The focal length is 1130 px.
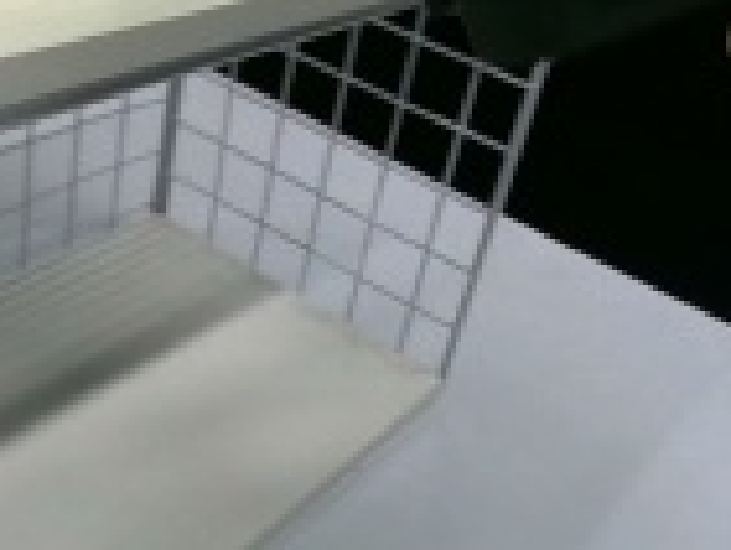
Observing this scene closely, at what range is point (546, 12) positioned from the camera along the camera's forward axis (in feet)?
0.454

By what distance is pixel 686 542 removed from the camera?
16.66 inches

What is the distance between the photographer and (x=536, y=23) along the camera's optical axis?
140 mm

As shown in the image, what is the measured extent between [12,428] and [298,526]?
101mm

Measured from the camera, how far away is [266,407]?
413 mm

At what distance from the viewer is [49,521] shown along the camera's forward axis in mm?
344

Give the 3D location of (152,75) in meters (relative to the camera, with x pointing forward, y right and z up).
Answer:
(0.209, -0.040, 0.037)

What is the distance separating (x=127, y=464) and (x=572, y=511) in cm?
16.6

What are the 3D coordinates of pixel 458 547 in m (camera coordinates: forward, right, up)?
(0.394, 0.032, -0.095)

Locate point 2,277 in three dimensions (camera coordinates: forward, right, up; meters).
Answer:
(0.442, -0.143, -0.001)

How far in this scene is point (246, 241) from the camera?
51.9 cm

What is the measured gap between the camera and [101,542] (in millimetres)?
342

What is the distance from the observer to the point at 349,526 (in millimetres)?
389

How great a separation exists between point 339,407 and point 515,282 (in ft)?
0.527

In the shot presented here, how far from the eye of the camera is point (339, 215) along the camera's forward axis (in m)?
0.556
